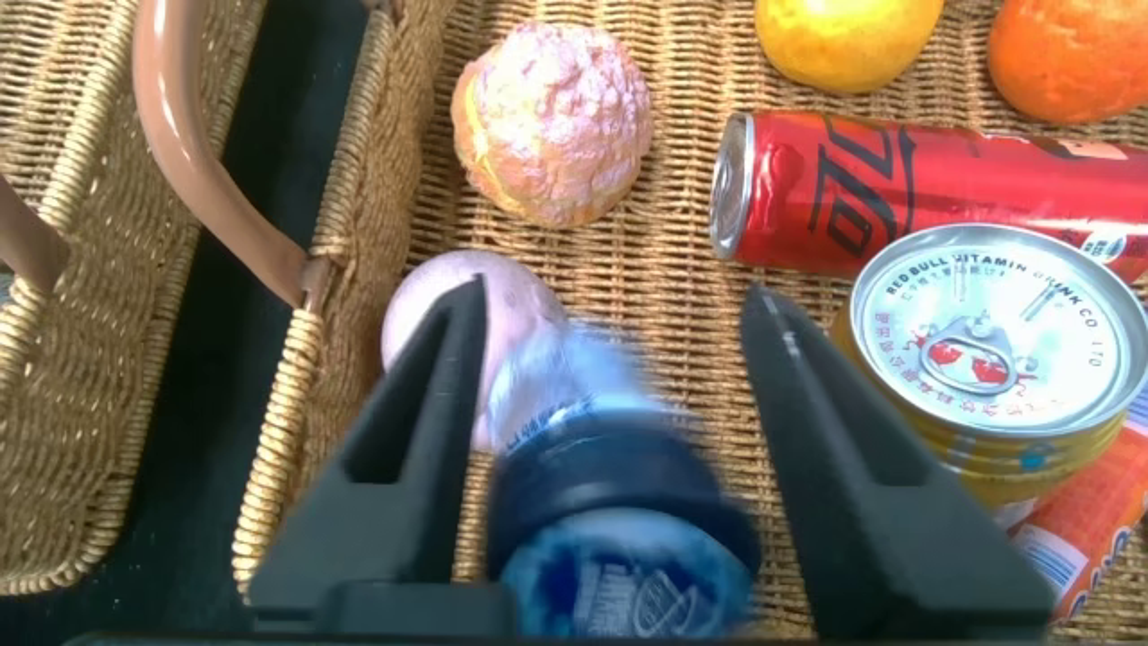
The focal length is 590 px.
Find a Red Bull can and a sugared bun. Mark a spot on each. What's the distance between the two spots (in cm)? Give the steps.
Red Bull can: at (996, 350), depth ≈ 13.3 cm
Sugared bun: at (549, 122), depth ≈ 19.4 cm
Offset in the image plane ≈ 12.8 cm
Depth offset = 19.4 − 13.3 = 6.1 cm
Straight-line distance = √(offset in the image plane² + depth offset²) = √(12.8² + 6.1²) = 14.2 cm
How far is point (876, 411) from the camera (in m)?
0.101
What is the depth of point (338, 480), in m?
0.088
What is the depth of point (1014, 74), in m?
0.242
